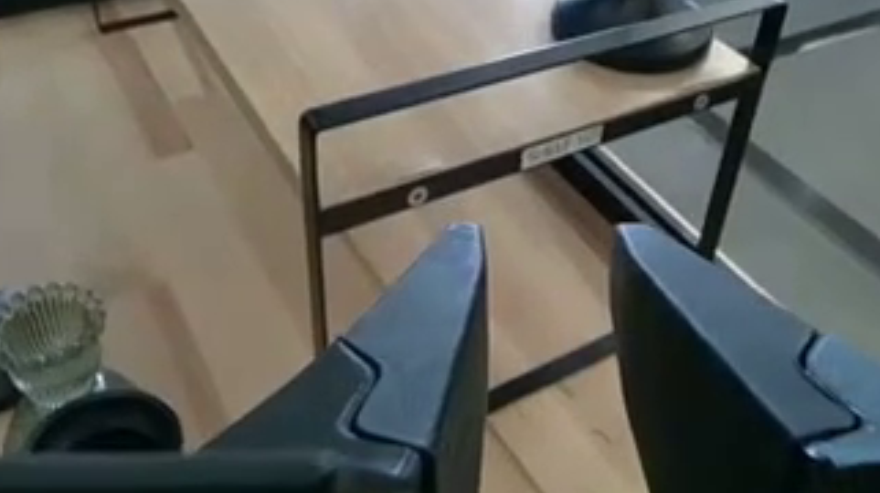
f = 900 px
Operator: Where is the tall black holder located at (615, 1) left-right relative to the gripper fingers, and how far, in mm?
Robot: Laterally, the tall black holder located at (615, 1) lies away from the gripper tips by 44 millimeters right.
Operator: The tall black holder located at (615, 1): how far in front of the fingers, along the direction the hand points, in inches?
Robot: Depth-wise, along the approach, the tall black holder located at (615, 1) lies in front of the fingers by 10.5 inches.
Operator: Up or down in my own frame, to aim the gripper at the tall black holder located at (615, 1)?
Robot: In gripper coordinates, pointing straight at the tall black holder located at (615, 1) requires the gripper to move down.
